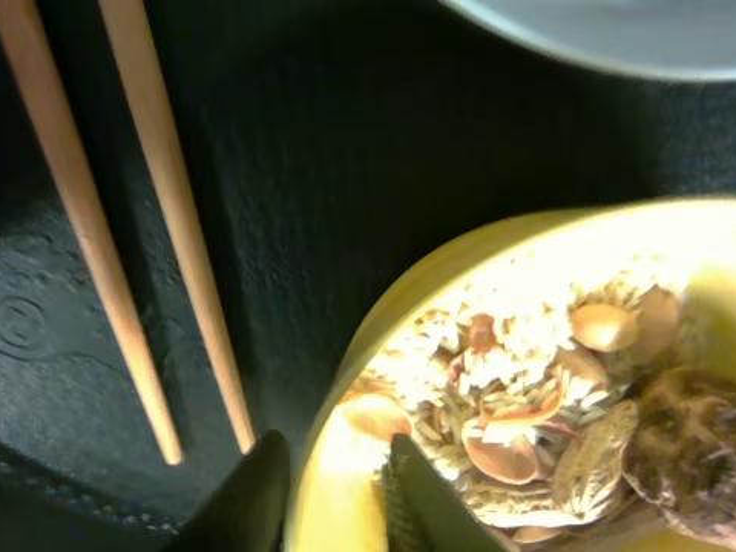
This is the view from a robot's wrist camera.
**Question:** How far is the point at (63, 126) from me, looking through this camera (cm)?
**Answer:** Roughly 10.0cm

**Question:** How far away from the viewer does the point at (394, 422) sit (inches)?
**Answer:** Roughly 4.3in

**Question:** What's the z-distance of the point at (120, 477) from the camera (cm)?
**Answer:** Roughly 13.5cm

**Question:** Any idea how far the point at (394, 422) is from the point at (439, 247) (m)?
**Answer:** Roughly 0.041m

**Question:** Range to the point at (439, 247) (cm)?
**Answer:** Roughly 11.8cm

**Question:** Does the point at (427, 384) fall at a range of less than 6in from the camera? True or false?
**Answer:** True

